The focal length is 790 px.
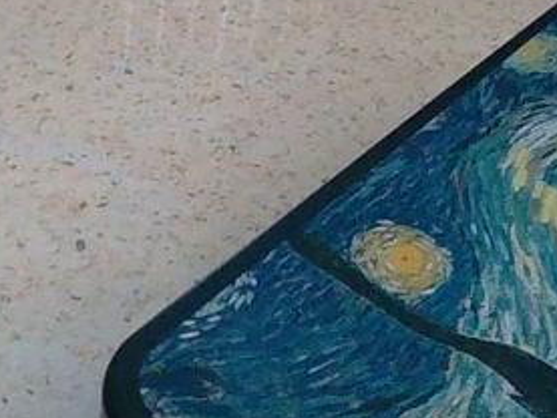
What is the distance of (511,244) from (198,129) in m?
0.17

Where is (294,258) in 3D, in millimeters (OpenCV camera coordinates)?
(3, 9, 140)

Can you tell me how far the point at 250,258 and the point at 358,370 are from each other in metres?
0.03

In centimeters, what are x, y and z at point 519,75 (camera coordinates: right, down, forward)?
(5.7, -3.1, 20.2)

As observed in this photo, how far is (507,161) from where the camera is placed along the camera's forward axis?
0.17m

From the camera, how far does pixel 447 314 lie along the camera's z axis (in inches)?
5.45

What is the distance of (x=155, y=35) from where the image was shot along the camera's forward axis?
1.157 feet

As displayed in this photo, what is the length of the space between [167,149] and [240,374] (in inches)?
7.18

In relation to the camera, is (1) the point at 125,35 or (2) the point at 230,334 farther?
(1) the point at 125,35

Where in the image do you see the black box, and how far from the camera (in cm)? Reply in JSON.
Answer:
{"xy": [497, 338], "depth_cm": 13.6}

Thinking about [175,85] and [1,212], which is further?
[175,85]

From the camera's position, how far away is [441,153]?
6.77 inches

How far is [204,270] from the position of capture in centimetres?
24.8

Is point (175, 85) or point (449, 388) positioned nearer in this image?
point (449, 388)

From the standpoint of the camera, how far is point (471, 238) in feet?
0.51

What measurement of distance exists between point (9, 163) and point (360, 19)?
198mm

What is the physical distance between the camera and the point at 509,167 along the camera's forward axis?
0.17 m

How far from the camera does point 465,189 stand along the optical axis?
0.541ft
